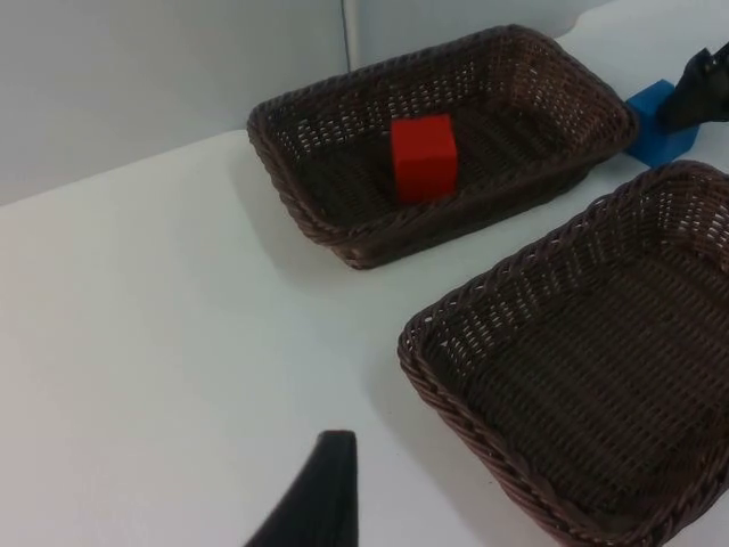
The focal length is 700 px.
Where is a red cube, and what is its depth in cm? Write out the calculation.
Position in the image: (425, 158)
Opposite edges: (393, 162), (456, 155)
Span in the image = √((456 − 393)² + (162 − 155)²) = 63 px
True span ≈ 5.1 cm
Depth = focal length × true span / span in the image = 700 × 5.1 / 63 = 56.7 cm
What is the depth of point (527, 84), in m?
0.66
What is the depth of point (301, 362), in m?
0.52
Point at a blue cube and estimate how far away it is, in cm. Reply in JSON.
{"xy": [654, 135], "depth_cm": 61.0}
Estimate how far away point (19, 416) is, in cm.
50.8
